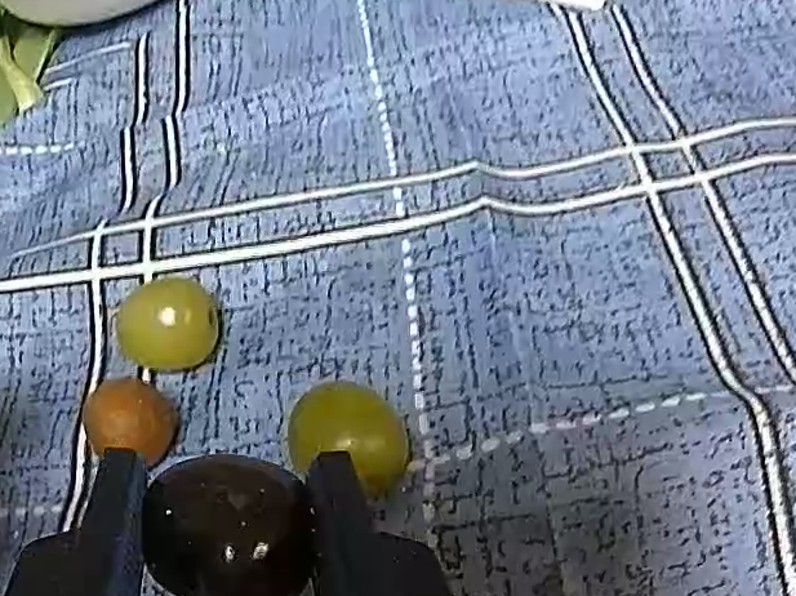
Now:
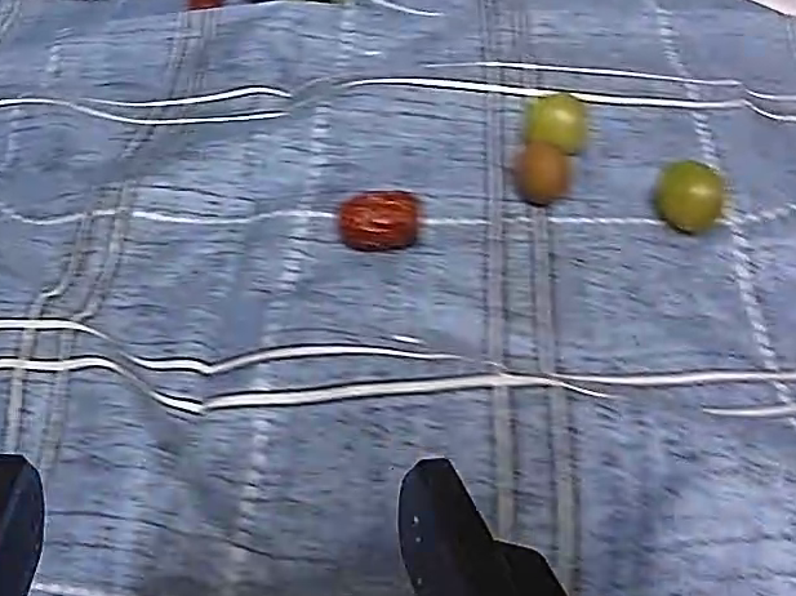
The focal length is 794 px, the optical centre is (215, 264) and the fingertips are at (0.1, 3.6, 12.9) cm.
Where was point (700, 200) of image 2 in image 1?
[346, 461]
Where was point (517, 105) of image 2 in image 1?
[126, 294]
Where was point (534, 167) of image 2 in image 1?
[104, 419]
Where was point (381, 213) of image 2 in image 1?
out of view
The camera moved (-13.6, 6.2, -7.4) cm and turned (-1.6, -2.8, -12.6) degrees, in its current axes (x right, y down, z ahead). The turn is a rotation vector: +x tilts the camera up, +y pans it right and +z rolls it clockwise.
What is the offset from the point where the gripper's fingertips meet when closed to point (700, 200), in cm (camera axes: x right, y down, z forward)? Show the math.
Same point in image 1: (346, 461)
Lens distortion: too large to triangulate
Estimated depth ≈ 22.6 cm
Right of the camera ≈ 16.0 cm
Down from the camera ≈ -2.1 cm
From the fingertips = (right, down, depth) − fingertips = (16.0, -2.1, 22.6) − (0.1, 3.6, 12.9) = (15.9, -5.7, 9.7) cm
Between the fingers? no
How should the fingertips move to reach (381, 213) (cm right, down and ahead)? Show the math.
Same point in image 1: out of view, so can't triangulate
Estimated depth ≈ 26.2 cm
Right of the camera = (x − centre x) × depth ÷ focal length = (381 − 215) × 26.2 ÷ 794 = 5.5 cm
Down from the camera = (y − centre y) × depth ÷ focal length = (213 − 264) × 26.2 ÷ 794 = -1.7 cm
From the fingertips = (right, down, depth) − fingertips = (5.5, -1.7, 26.2) − (0.1, 3.6, 12.9) = (5.4, -5.3, 13.3) cm
Between the fingers? no
